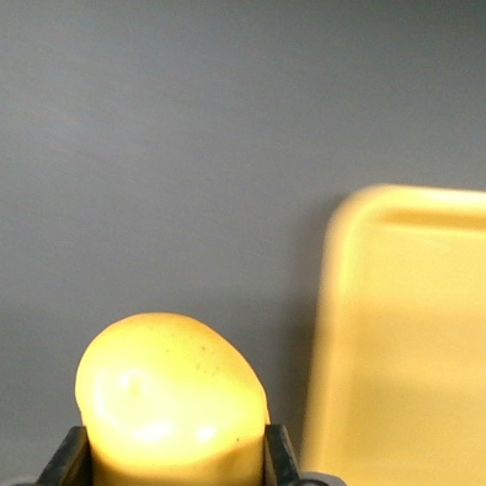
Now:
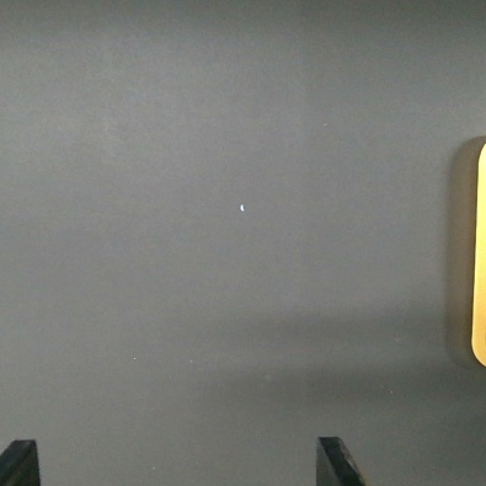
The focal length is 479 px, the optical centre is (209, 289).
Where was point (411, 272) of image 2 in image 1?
hidden
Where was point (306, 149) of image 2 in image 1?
[74, 177]
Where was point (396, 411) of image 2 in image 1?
out of view
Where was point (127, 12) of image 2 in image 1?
out of view
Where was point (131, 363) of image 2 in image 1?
out of view
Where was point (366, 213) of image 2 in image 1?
[163, 291]
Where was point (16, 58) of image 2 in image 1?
out of view
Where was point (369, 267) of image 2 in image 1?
hidden
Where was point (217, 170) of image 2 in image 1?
out of view
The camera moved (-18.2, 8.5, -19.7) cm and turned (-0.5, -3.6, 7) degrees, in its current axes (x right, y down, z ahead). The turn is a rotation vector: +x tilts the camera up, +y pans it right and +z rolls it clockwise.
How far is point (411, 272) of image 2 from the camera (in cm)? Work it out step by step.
Match in image 1: hidden, so can't triangulate
Depth by eye ≈ 53.3 cm
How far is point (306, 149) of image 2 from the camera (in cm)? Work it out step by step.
Match in image 1: (74, 177)
Lens distortion: small
Without the rotation = (74, 177) rotated by (0.5, 3.6, -7) degrees = (93, 190)
Disparity in x = 93 - 306 = -213 px
Pixels from centre = 93 - 209 = -116 px
Depth = (focal length · move right - pixels from centre · move ahead) / disparity = (479 · (-18.2) - (-116) · (-19.7)) / (-213) = (-8717.8 - 2285.2) / (-213) = -11003 / (-213) = 51.7 cm
